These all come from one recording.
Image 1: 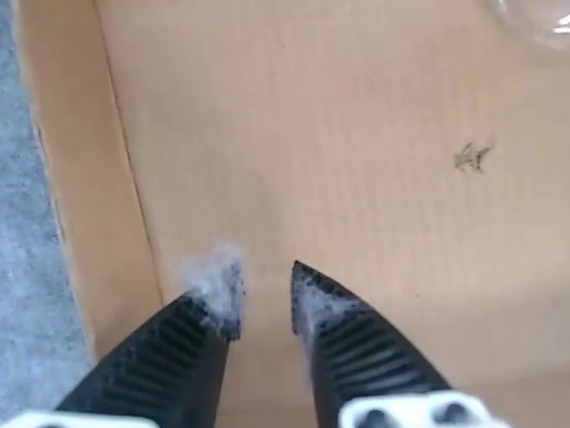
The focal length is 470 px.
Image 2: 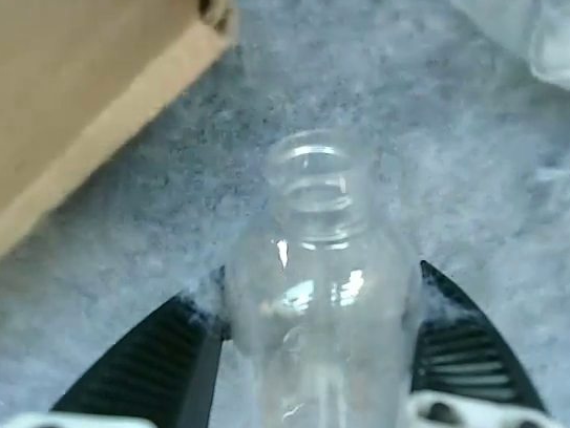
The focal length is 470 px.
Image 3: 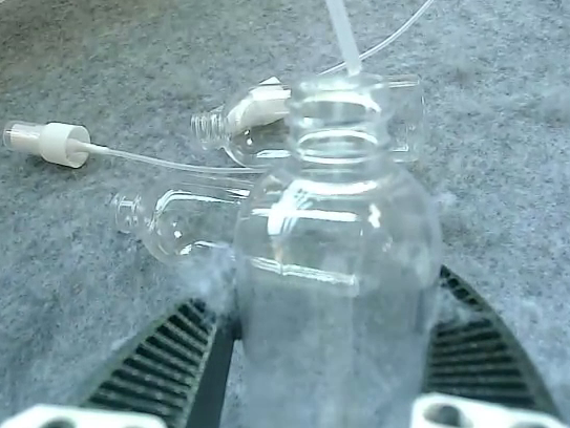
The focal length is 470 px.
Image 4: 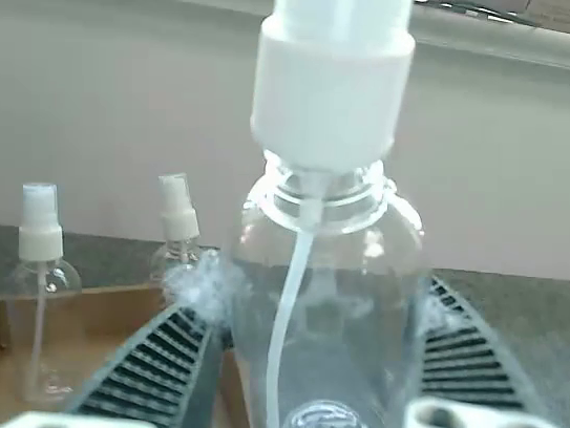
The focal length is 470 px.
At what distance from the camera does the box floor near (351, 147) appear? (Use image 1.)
12 centimeters.

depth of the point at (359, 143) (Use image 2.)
12 centimeters.

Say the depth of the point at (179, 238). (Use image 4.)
30 centimeters.

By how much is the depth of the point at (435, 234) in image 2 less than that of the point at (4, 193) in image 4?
33 centimeters.

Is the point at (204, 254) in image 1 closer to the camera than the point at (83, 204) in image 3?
Yes.

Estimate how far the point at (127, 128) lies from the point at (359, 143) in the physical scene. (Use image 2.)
6 centimeters.

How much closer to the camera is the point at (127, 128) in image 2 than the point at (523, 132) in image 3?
17 centimeters.

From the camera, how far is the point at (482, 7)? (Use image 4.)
41 centimeters.

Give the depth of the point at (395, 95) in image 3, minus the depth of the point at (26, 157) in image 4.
-19 centimeters.

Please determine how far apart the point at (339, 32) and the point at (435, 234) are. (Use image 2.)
7 centimeters.

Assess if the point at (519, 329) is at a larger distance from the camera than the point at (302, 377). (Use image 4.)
Yes.

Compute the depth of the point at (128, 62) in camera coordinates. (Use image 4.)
43 centimeters.

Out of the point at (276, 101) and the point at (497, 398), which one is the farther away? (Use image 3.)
The point at (276, 101).

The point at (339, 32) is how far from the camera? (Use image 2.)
11 centimeters.

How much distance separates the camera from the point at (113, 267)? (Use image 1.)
12 centimeters.

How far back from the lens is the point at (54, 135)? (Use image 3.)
24 centimeters.

